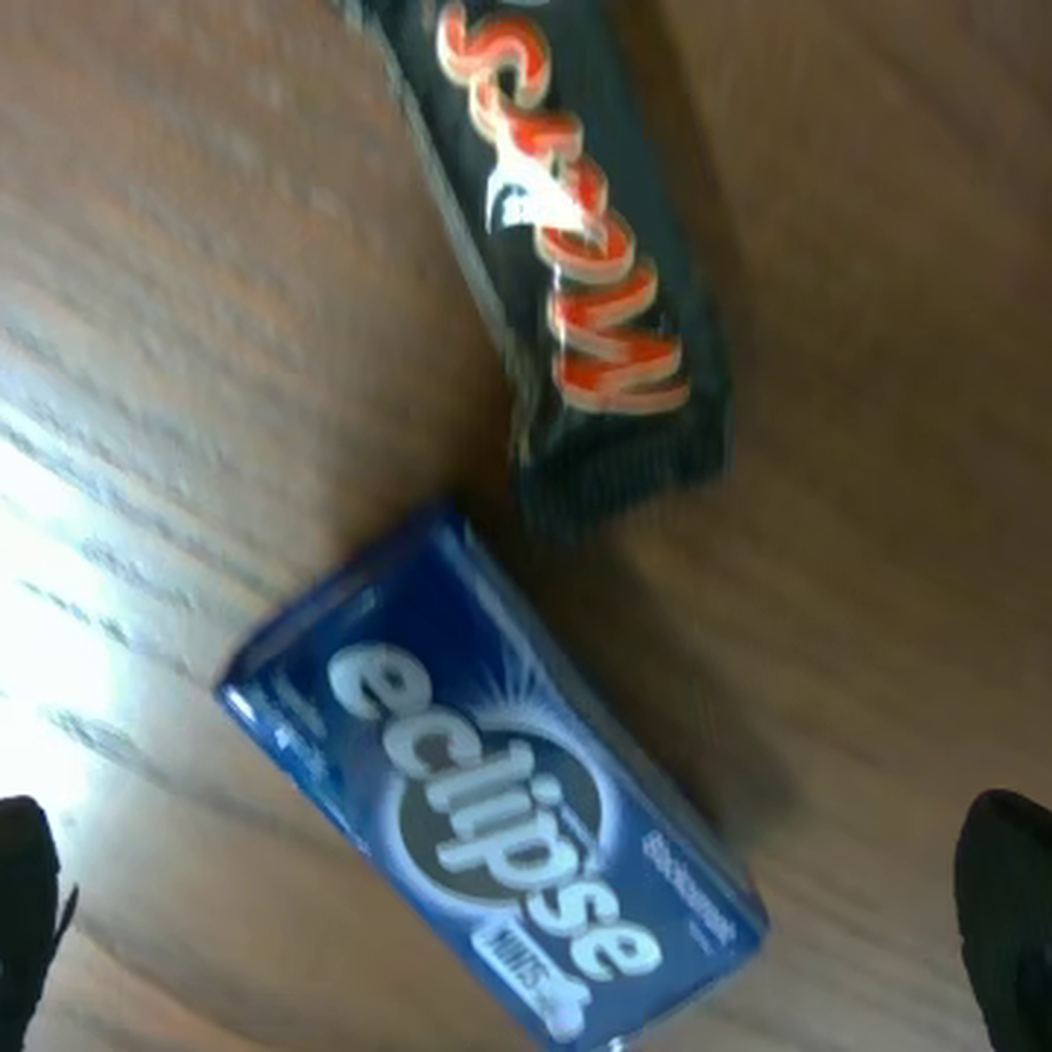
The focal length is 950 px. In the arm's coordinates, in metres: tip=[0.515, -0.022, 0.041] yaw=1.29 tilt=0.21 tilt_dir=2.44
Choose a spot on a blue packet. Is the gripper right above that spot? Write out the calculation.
Blue packet: pixel (407, 691)
Going straight down, the gripper lands at: (475, 738)
Offset right in the image ≈ -0.008 m
Offset up in the image ≈ 0.007 m
Image right, in the arm's axes = (cos(yaw), sin(yaw)) = (cos(1.29), sin(1.29)) = (0.277, 0.961)
Image up, in the arm's axes = (-sin(yaw), cos(yaw)) = (-0.961, 0.277)
Move = offset right * image right + offset up * image up = -0.008 * (0.277, 0.961) + 0.007 * (-0.961, 0.277) = (-0.009, -0.006) m
Target = tip + move = (0.515, -0.022) + (-0.009, -0.006) = (0.506, -0.028) m
Distance to move = sqrt((-0.009)^2 + (-0.006)^2) = 0.011 m
Lined up (within 0.02 m)? 0.011 < 0.02, so yes
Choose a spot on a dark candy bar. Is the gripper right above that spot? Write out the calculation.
Dark candy bar: pixel (507, 68)
Going straight down, the gripper lands at: (475, 738)
Offset right in the image ≈ 0.003 m
Offset up in the image ≈ 0.081 m
Image right, in the arm's axes = (cos(yaw), sin(yaw)) = (cos(1.29), sin(1.29)) = (0.277, 0.961)
Image up, in the arm's axes = (-sin(yaw), cos(yaw)) = (-0.961, 0.277)
Move = offset right * image right + offset up * image up = 0.003 * (0.277, 0.961) + 0.081 * (-0.961, 0.277) = (-0.077, 0.025) m
Target = tip + move = (0.515, -0.022) + (-0.077, 0.025) = (0.438, 0.003) m
Distance to move = sqrt((-0.077)^2 + 0.025^2) = 0.081 m
Lined up (within 0.02 m)? 0.081 >= 0.02, so no
